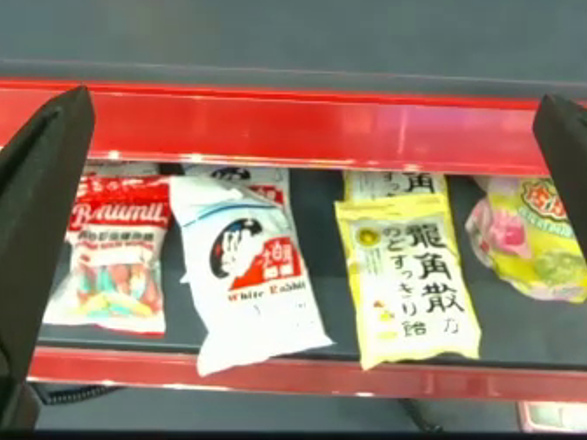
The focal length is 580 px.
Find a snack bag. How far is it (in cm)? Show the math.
Pixel: (418, 320)
Edges: (395, 198), (422, 358)
Size in pixels = √((422 - 395)² + (358 - 198)²) = 162 px
True size ≈ 16.5 cm
Distance = focal length × true size / size in pixels = 580 × 16.5 / 162 = 59.1 cm
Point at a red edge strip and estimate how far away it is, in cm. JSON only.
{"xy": [63, 364], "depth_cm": 53.7}
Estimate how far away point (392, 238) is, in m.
0.595
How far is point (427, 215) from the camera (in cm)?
61.6
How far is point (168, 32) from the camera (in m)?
0.281
